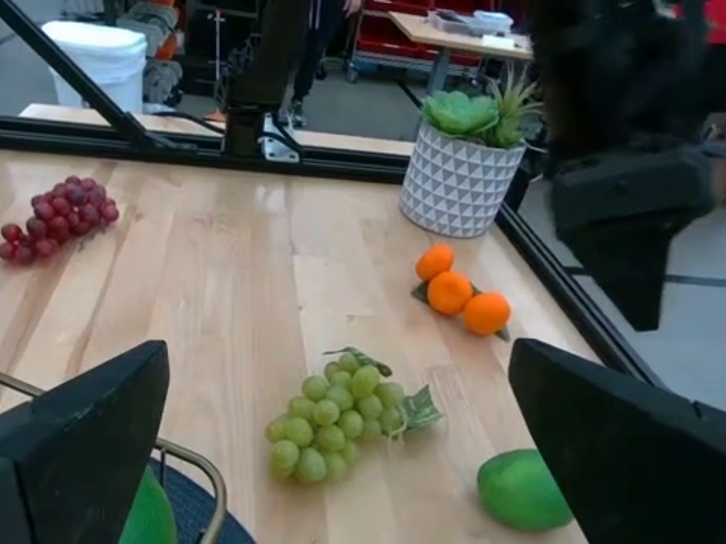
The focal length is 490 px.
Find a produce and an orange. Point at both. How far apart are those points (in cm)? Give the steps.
Produce: at (74, 209), depth ≈ 51.5 cm
Orange: at (448, 287), depth ≈ 49.3 cm
Difference across the image ≈ 39.6 cm
Depth difference = 51.5 − 49.3 = 2.2 cm
Straight-line distance = √(difference across the image² + depth difference²) = √(39.6² + 2.2²) = 39.7 cm
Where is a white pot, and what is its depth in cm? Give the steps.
Location: (459, 179)
Edge pixels: (409, 167), (503, 196)
Apparent size = √((503 − 409)² + (196 − 167)²) = 98 px
Actual size ≈ 12.3 cm
Distance from the camera = focal length × actual size / apparent size = 490 × 12.3 / 98 = 61.5 cm
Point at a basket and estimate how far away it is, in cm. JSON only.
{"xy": [176, 454], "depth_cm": 20.8}
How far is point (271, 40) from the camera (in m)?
0.58
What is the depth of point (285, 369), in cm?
42.1
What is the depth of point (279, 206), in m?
0.65
